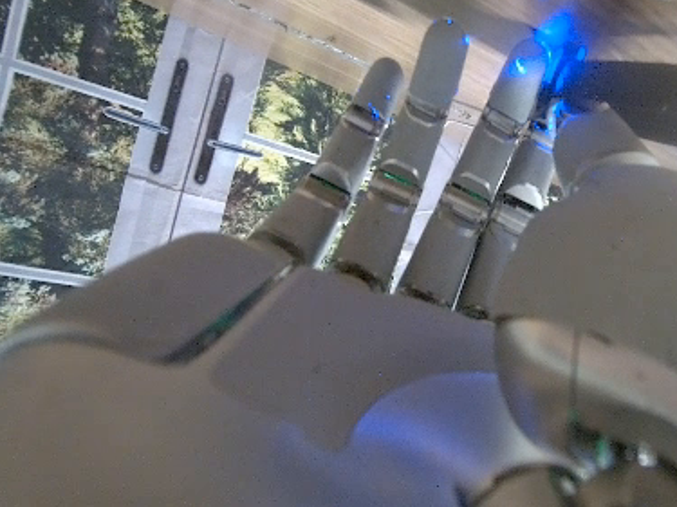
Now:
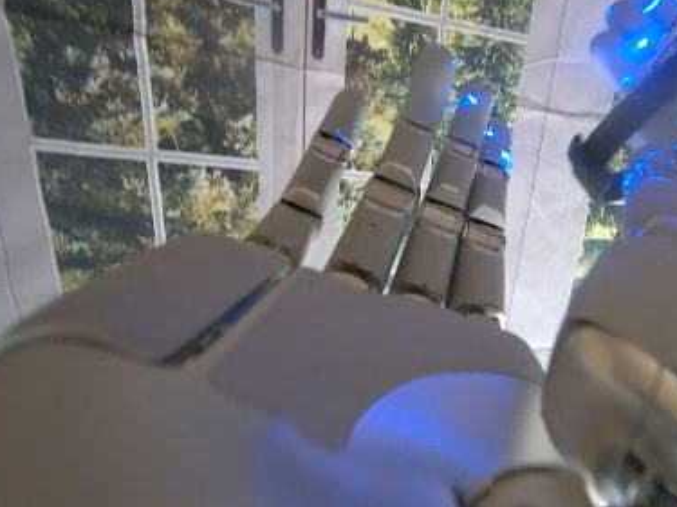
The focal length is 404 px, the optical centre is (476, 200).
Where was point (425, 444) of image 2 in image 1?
moved
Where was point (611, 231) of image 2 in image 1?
hidden
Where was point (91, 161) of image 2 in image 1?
out of view
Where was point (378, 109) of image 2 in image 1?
hidden
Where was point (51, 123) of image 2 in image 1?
out of view
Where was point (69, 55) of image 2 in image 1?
out of view
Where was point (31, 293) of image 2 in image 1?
out of view
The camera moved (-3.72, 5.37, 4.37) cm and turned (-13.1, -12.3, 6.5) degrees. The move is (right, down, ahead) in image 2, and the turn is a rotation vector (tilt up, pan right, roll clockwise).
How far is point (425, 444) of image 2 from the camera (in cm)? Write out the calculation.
In image 1: it moved, so can't triangulate
Depth by eye: about 5.3 cm
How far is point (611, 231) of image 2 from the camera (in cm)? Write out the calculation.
In image 1: hidden, so can't triangulate
Depth by eye: about 65.5 cm
